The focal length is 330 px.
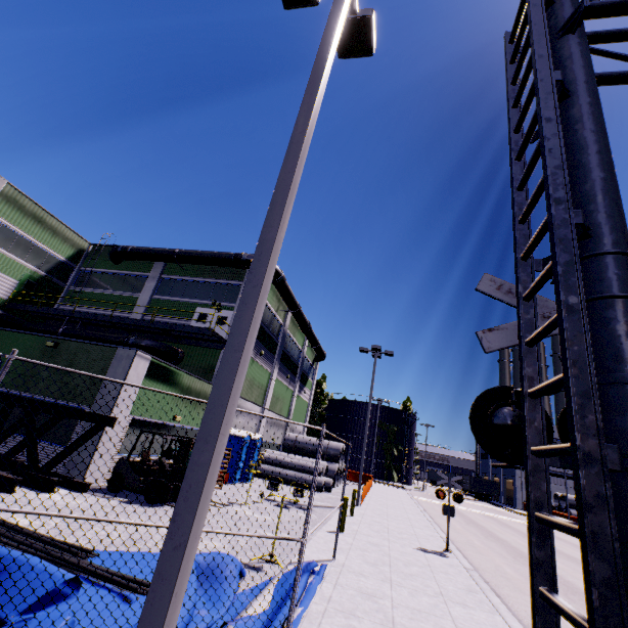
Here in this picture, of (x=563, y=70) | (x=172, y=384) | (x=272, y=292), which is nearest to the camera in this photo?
(x=563, y=70)

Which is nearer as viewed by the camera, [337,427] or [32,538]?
[32,538]

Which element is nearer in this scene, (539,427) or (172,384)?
(539,427)

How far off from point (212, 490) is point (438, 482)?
14.3 metres

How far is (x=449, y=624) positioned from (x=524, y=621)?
136 inches

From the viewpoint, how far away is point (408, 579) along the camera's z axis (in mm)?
8814

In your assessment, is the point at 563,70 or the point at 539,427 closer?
the point at 539,427

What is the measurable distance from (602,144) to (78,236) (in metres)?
33.3

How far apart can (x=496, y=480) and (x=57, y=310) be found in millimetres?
81546

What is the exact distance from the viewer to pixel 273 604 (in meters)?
5.91

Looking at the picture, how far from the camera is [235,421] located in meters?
23.2

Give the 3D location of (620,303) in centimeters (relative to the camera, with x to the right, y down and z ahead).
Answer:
(236, -8, 250)

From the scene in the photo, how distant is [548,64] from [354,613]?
353 inches

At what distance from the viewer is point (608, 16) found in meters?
3.62

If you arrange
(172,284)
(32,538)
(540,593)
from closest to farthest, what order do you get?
(540,593)
(32,538)
(172,284)

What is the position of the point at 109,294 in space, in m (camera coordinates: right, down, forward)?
(-16.06, -1.58, 25.84)

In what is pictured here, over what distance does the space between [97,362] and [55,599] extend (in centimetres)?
1079

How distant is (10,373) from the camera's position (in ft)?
47.3

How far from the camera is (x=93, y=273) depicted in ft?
89.4

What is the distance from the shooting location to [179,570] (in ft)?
7.15

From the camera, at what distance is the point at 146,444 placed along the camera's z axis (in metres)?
15.0

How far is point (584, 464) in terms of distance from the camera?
1983 millimetres

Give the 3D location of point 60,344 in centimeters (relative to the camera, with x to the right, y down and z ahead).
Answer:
(-1119, 132, 1457)
